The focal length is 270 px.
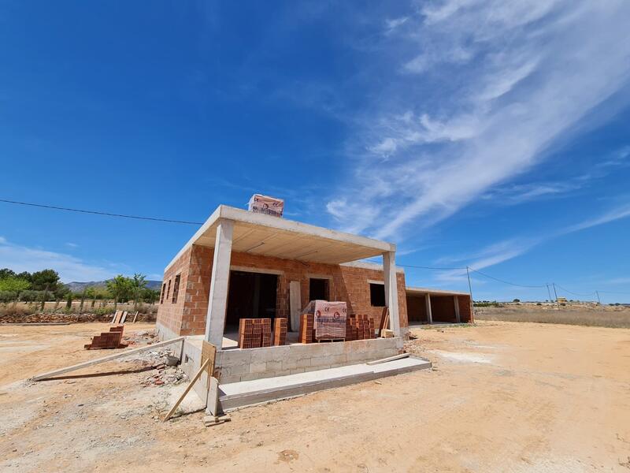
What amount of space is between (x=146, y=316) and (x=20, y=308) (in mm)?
8784

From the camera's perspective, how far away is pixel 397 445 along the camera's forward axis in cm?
367

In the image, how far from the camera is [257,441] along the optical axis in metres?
3.78

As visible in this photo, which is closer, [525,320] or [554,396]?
[554,396]

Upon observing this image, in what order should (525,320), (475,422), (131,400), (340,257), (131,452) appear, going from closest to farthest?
(131,452), (475,422), (131,400), (340,257), (525,320)

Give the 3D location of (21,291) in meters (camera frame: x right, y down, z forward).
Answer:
(-33.07, 6.17, 30.59)

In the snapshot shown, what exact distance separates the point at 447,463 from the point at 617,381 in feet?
23.4

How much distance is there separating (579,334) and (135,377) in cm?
2417

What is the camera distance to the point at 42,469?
315 cm

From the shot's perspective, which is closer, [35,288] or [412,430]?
[412,430]

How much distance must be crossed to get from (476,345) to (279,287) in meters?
9.94

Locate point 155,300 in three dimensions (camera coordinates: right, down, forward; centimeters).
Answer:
(-2426, 976, 4128)

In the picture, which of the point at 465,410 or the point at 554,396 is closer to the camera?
the point at 465,410

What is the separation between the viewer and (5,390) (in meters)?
5.88

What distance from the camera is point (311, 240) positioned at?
26.7 feet

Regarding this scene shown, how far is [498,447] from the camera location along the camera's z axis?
12.1 feet

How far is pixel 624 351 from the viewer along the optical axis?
10930mm

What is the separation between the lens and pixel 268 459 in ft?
11.0

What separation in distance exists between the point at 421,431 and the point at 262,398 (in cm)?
279

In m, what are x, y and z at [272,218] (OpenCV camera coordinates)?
(-1.07, -0.44, 6.79)

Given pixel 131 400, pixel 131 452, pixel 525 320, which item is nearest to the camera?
pixel 131 452

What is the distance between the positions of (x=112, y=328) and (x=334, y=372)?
1044cm

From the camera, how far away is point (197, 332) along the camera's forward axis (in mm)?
8477
